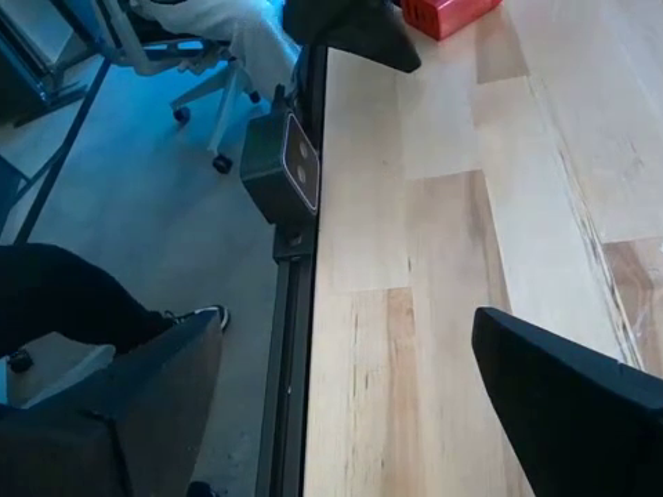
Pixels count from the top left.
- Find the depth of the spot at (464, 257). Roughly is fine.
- It's 23 centimetres away.
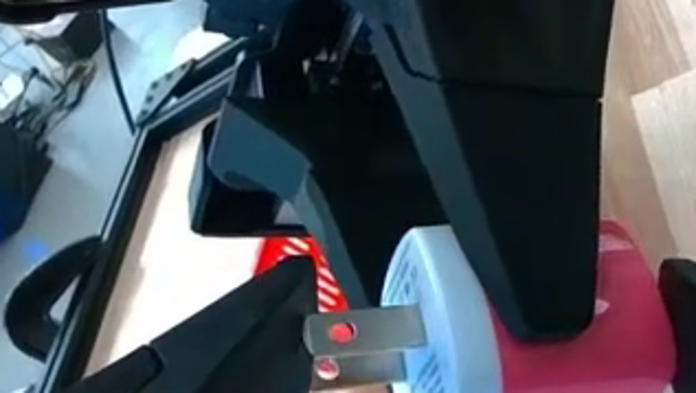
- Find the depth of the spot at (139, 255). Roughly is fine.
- It's 57 centimetres away.
